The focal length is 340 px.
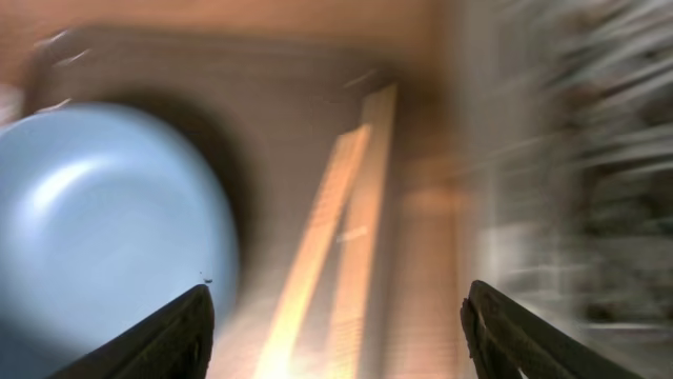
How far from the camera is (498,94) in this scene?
0.248 metres

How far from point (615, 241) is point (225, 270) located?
0.275 meters

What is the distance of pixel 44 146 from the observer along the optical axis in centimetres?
22.6

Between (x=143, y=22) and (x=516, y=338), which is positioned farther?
(x=143, y=22)

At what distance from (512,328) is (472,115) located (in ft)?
0.677

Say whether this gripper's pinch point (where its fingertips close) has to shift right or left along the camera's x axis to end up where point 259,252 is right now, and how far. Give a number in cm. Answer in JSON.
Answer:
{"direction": "left", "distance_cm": 5.4}

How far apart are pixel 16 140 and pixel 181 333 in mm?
230

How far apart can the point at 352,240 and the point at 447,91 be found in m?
0.130

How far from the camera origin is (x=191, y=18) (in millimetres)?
269

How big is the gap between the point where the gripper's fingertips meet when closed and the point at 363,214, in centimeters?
15.1

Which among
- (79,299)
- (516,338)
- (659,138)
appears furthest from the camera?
(79,299)

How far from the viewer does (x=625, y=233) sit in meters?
0.232

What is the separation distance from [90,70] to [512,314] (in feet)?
1.063

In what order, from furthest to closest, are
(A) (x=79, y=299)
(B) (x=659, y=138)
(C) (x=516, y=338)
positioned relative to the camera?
(A) (x=79, y=299), (B) (x=659, y=138), (C) (x=516, y=338)

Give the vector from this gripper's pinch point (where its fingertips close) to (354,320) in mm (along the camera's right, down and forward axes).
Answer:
(15, 58, 145)

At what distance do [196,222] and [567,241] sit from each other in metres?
0.264

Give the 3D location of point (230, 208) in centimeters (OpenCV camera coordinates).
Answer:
(-7.6, 1.6, 25.3)

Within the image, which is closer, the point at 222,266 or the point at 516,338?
the point at 516,338

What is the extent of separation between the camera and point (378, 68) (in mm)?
256

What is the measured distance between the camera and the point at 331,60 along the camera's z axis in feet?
0.837

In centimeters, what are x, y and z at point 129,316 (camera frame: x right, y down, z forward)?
(-14.9, 9.4, 24.7)

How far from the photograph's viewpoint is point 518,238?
0.781 ft

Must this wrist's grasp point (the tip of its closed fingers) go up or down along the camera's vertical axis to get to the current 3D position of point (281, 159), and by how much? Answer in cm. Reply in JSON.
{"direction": "up", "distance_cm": 5.6}

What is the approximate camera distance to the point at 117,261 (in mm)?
252

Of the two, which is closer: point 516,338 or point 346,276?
point 516,338

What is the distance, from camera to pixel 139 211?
0.253 m

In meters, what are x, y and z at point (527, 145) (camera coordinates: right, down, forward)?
(0.139, -0.030, 0.243)
